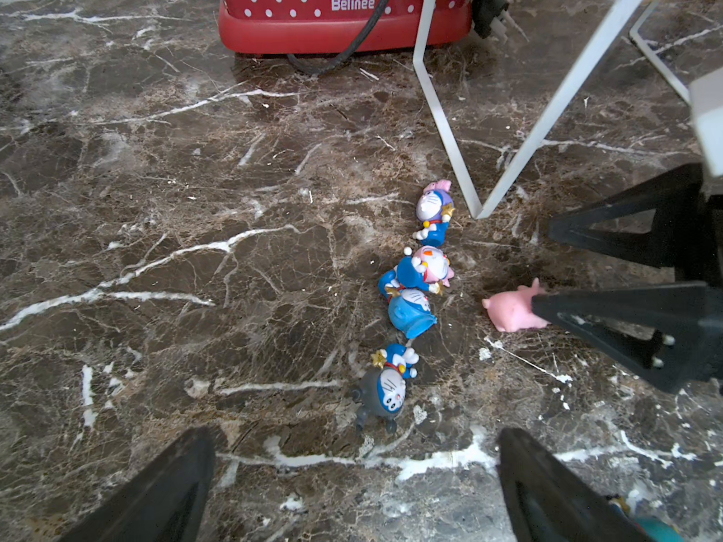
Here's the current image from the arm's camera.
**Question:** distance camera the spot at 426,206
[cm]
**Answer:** The camera is 24.1 centimeters from the spot at 426,206.

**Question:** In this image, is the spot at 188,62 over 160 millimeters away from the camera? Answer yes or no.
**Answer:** Yes

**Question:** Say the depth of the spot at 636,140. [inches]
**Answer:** That's 12.4 inches.

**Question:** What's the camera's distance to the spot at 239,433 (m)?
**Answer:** Looks like 0.194 meters.

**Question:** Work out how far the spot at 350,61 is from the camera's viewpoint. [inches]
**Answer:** That's 13.6 inches.

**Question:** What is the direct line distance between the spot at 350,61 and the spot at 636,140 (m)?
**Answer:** Around 0.310 meters, point to point.

